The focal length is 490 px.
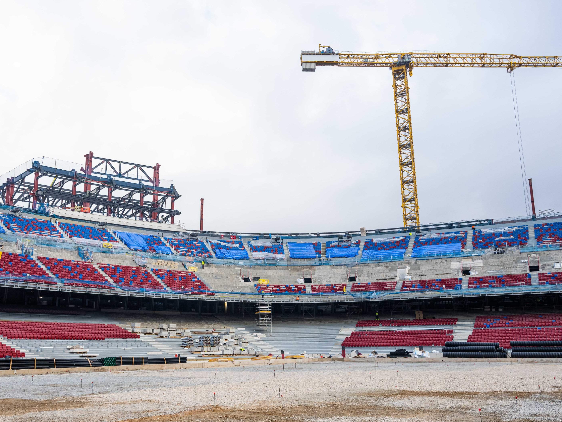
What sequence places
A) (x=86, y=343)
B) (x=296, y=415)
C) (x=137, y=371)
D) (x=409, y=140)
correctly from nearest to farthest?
(x=296, y=415), (x=137, y=371), (x=86, y=343), (x=409, y=140)

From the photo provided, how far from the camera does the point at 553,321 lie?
48.5m

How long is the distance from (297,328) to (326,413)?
4527 centimetres

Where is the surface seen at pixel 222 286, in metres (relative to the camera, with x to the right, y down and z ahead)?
(-7.21, 9.23, 58.91)

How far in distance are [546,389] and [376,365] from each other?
1754cm

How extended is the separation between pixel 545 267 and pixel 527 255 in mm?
2397

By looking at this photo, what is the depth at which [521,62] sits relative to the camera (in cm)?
7971

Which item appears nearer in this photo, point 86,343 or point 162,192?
point 86,343

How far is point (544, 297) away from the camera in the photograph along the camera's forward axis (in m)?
52.8

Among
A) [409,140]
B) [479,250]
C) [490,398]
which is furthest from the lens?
[409,140]

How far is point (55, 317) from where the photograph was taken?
1765 inches

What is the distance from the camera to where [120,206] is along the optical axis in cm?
6942

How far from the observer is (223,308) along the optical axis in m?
59.3

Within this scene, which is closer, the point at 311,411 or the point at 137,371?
the point at 311,411

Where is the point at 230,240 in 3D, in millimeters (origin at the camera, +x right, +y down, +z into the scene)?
(-7355, 4257, 69656)

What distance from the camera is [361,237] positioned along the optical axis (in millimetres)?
69709

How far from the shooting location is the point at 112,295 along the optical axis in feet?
166

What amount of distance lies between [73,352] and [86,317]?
416 inches

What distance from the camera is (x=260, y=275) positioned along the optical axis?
62421 millimetres

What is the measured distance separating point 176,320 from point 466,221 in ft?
132

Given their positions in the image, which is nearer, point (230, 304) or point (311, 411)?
point (311, 411)

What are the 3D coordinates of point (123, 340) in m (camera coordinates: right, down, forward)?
(-14.03, 11.52, 42.55)

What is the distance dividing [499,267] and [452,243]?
760 cm
